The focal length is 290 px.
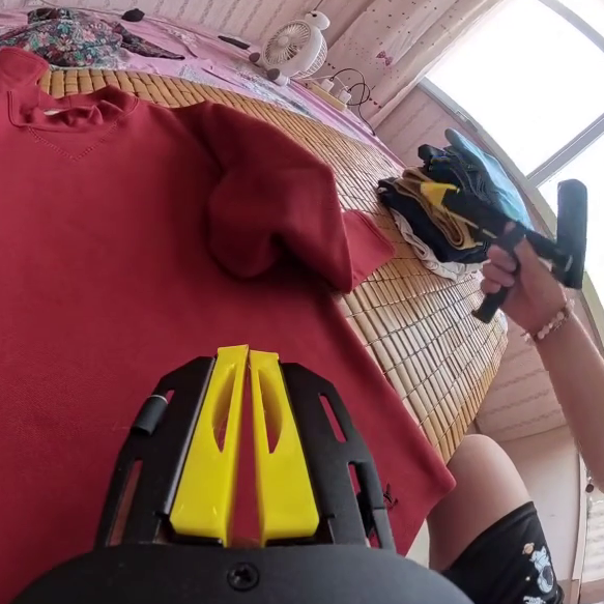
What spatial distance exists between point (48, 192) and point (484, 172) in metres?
0.75

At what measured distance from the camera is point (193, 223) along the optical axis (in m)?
0.29

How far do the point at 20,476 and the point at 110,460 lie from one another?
2.38 inches

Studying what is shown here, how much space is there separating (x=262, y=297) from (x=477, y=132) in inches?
77.35

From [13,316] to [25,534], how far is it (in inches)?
5.76

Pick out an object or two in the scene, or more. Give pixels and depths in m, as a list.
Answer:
- red long sleeve shirt (64, 255): 0.188 m

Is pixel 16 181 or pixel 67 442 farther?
pixel 16 181

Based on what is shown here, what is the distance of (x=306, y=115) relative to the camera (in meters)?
0.85

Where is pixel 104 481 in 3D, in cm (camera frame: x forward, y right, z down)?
(12.7, -11.9, 10.7)

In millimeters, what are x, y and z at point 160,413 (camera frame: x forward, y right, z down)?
(77, -43, 33)

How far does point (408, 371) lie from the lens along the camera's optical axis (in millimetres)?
401

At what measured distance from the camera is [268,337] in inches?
10.68

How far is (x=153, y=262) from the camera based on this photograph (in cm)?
23.8

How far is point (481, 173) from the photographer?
55.9 centimetres

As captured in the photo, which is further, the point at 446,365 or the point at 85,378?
the point at 446,365

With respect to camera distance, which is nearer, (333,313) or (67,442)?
(67,442)

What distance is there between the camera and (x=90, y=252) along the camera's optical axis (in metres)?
0.20

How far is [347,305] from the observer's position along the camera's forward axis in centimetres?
38.8
